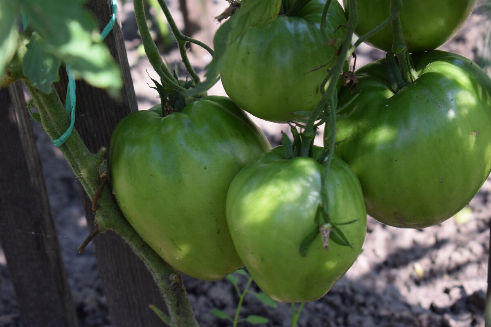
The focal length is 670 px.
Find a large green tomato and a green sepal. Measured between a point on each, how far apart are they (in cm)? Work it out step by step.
Large green tomato: at (184, 180), depth ≈ 36.8 cm
Green sepal: at (394, 73), depth ≈ 37.8 cm
Difference in the image plane ≈ 13.3 cm
Depth difference = 37.8 - 36.8 = 1.0 cm
Straight-line distance = √(difference in the image plane² + depth difference²) = √(13.3² + 1.0²) = 13.3 cm
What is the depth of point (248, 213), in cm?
32.6
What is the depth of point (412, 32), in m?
0.373
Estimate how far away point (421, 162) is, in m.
0.353
